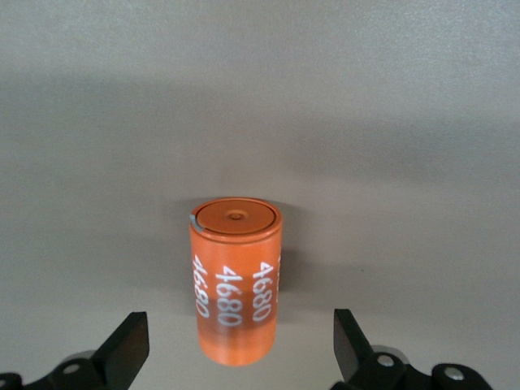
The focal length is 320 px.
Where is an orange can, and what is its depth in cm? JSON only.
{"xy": [236, 231], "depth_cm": 14.3}
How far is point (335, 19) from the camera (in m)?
0.138
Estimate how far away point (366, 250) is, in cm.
18.5
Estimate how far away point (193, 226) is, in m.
0.145
